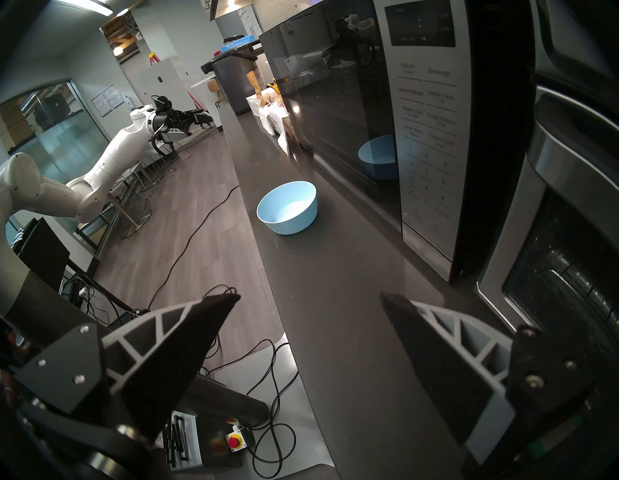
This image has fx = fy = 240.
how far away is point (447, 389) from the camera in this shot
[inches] 2.5
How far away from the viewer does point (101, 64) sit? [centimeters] 315.0
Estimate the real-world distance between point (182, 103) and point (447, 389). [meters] 5.380
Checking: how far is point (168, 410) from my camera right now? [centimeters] 6.4
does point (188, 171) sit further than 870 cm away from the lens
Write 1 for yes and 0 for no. 0
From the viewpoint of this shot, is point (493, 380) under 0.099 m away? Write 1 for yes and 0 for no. 1
